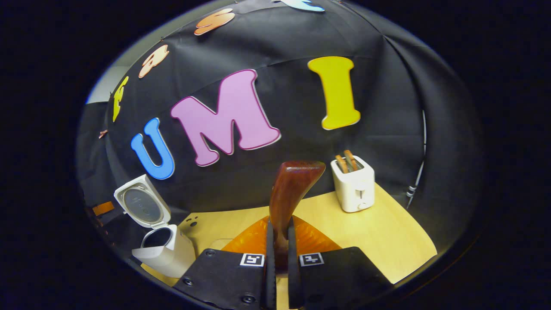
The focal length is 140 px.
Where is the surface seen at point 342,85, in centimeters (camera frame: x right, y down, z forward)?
(21.6, -27.5, 35.6)

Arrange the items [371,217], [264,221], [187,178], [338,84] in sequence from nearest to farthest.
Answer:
[264,221] → [371,217] → [338,84] → [187,178]

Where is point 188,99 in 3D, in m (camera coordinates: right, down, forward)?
(-0.302, -0.231, 0.361)

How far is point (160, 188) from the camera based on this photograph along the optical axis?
53.9 cm

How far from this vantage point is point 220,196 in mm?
580

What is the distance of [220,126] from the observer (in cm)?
41.4

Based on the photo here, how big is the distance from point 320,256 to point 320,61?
50.4cm

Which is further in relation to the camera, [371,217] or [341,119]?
[341,119]

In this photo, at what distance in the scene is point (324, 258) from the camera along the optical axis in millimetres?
59

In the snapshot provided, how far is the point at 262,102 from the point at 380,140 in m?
0.465

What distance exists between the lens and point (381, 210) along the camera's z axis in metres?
0.315

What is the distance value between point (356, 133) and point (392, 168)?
245 millimetres

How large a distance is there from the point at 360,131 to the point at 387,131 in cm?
12.0

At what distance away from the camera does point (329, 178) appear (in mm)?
543

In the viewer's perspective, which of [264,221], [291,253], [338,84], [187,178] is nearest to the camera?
[291,253]

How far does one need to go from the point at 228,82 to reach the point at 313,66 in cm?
27.1

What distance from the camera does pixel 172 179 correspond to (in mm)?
512

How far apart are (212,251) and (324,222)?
16.60 inches

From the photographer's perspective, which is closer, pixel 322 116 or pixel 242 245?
pixel 242 245

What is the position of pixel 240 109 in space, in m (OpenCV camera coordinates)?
(-0.112, -0.174, 0.392)

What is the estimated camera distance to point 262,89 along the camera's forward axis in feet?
1.210

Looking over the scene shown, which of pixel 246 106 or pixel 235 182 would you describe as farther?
pixel 235 182

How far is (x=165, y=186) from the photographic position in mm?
530
